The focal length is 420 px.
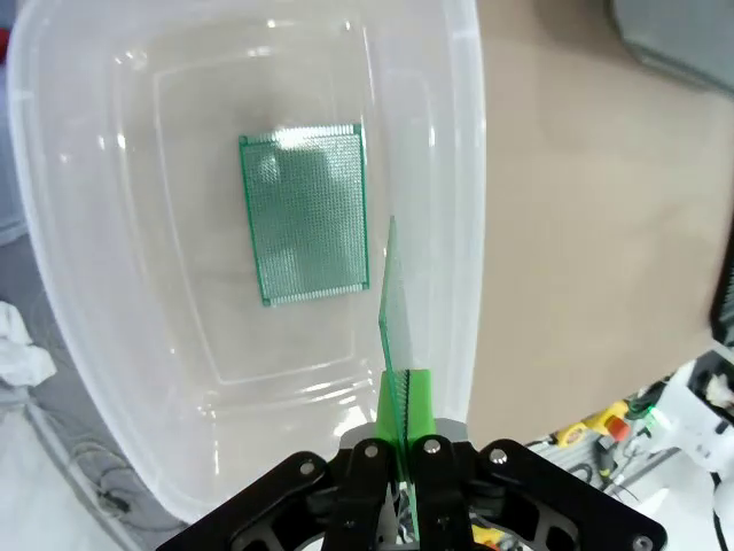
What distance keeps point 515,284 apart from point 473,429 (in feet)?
0.58

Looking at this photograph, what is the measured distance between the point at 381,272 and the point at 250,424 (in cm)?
17.6

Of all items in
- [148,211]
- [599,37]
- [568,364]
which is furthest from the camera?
[568,364]

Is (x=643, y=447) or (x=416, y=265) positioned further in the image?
(x=643, y=447)

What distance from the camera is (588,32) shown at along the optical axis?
0.919ft

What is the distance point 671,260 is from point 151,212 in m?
0.56

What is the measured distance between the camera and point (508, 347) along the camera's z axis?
39.1cm

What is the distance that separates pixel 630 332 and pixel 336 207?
0.41 meters

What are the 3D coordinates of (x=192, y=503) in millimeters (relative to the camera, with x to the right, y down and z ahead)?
(-120, 153, 241)

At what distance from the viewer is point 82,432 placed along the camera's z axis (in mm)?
1225

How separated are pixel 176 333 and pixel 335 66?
22.0 cm

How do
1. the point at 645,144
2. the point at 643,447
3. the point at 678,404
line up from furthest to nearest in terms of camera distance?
the point at 643,447 > the point at 678,404 > the point at 645,144

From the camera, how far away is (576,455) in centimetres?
80.0

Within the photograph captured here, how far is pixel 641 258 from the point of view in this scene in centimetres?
40.5

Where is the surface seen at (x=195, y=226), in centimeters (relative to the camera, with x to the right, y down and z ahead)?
(-11.5, -3.7, 26.2)

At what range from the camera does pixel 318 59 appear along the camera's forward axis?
0.24m

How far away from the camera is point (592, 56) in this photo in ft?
0.95

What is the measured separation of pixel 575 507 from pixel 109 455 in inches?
67.74

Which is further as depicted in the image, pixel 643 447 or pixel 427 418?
pixel 643 447

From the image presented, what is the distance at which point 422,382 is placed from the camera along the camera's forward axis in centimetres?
13.5

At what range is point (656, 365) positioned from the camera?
51.5 cm

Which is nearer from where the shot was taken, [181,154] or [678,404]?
[181,154]

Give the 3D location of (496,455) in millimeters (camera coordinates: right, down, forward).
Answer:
(34, 45, 99)
